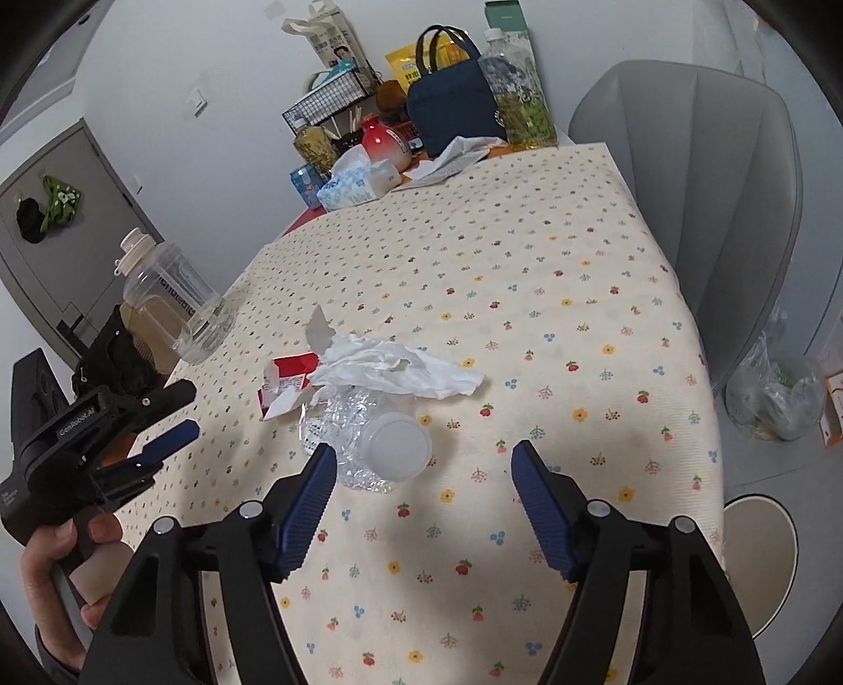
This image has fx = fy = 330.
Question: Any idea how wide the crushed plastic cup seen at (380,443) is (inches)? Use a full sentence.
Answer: The real-world width of the crushed plastic cup seen at (380,443) is close to 1.3 in.

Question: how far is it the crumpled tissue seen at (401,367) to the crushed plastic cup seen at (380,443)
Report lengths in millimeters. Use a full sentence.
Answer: The crushed plastic cup seen at (380,443) lies at a distance from the crumpled tissue seen at (401,367) of about 72 mm.

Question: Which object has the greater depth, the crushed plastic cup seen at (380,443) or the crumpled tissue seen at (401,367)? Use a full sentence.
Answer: Of the crushed plastic cup seen at (380,443) and the crumpled tissue seen at (401,367), the camera is farther from the crumpled tissue.

